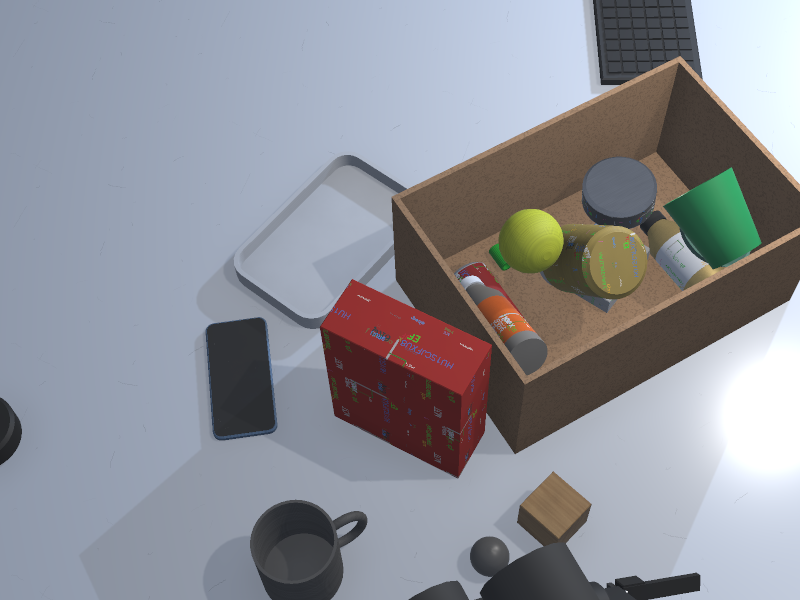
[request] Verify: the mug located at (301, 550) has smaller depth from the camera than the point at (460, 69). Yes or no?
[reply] yes
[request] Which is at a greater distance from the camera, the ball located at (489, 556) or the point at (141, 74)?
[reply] the point at (141, 74)
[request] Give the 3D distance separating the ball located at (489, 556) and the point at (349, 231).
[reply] 0.45 meters
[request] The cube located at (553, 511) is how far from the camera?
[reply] 1.24 meters
